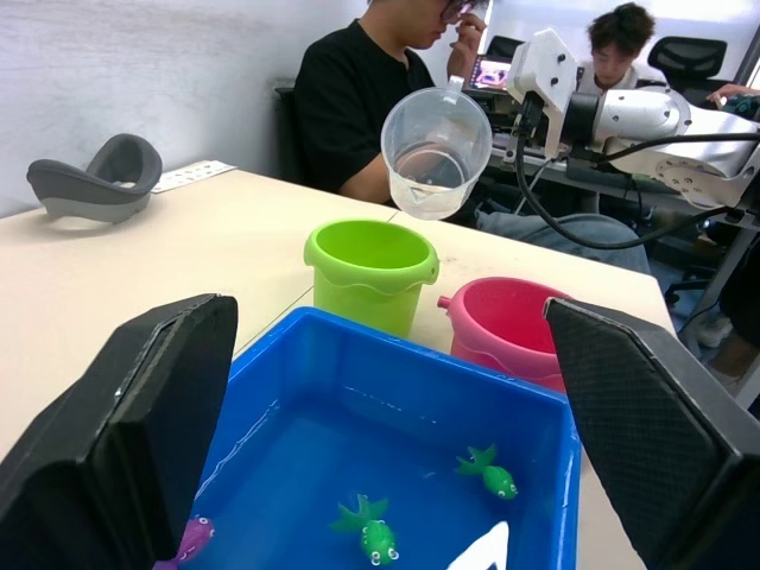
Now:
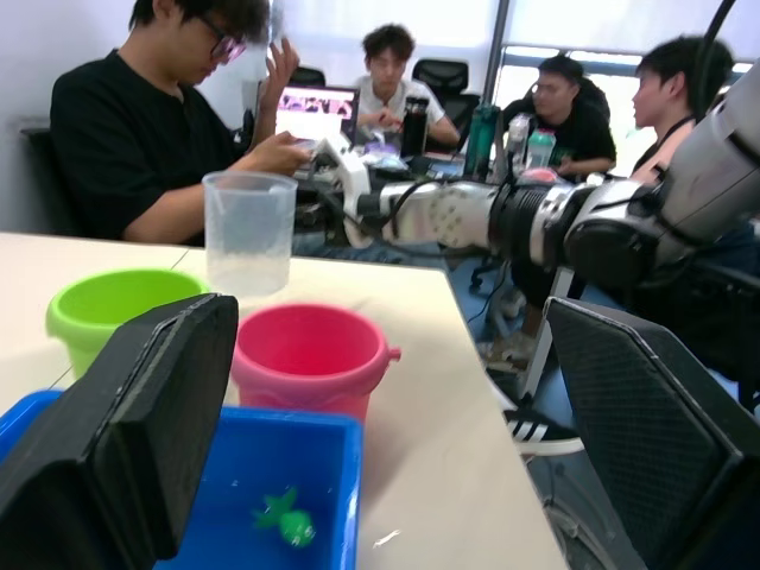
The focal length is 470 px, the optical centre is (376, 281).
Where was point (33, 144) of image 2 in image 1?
[282, 101]
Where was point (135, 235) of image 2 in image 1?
[351, 191]
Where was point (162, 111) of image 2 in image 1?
[390, 78]
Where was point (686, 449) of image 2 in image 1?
on the gripper
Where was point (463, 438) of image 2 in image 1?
hidden
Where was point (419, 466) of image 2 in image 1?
hidden
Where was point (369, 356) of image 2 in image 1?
hidden
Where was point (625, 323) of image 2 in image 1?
on the gripper
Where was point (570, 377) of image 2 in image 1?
on the gripper
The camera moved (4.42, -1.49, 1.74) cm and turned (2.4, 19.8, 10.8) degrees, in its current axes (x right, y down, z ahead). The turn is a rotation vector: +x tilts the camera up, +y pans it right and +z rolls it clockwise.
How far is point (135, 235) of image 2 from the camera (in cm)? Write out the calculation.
Match in image 1: (351, 191)
Lens distortion: small
Corrected for the turn = (351, 191) rotated by (-2.4, -19.8, -10.8) degrees = (163, 227)
Parallax in x = 163 - 135 = 28 px
Pixels from centre = 163 - 376 = -213 px
Depth = (focal length × move right - pixels from centre × move ahead) / parallax = (470 × 4.42 - (-213) × 1.74) / 28 = (2077.4 - (-370.62)) / 28 = 2448.02 / 28 = 87.4 cm
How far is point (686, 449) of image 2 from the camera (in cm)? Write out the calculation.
Match in image 1: it moves with the camera, so can't triangulate
Depth ≈ 6.2 cm
